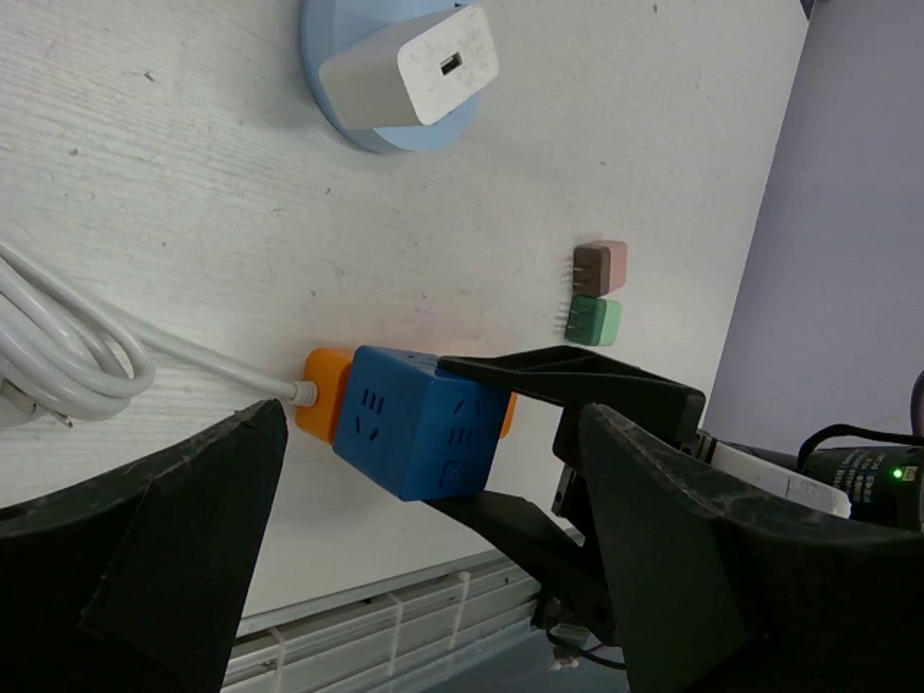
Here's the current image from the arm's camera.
Input: In which lateral direction, left or right, does the white charger seen at (412, 65) sit relative to the gripper?
A) right
B) left
Output: B
Input: How much more must the gripper move forward for its fingers to be level with the white charger seen at (412, 65)?
A) 14.1 cm
B) 4.0 cm
C) 6.1 cm
D) 9.3 cm
Output: A
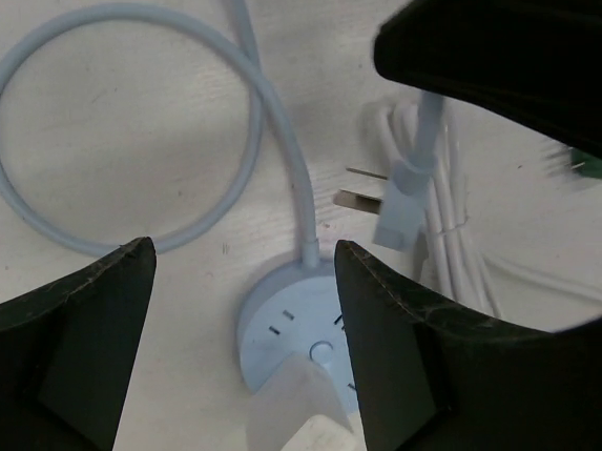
Input: In which lateral direction, left or right, does the round light-blue socket seen at (293, 340) sit relative to the gripper?
A) right
B) left
Output: A
Input: How much more must the gripper move forward for its fingers to be level with the plug seen at (398, 207)?
A) 1.7 cm
B) 2.8 cm
Output: B
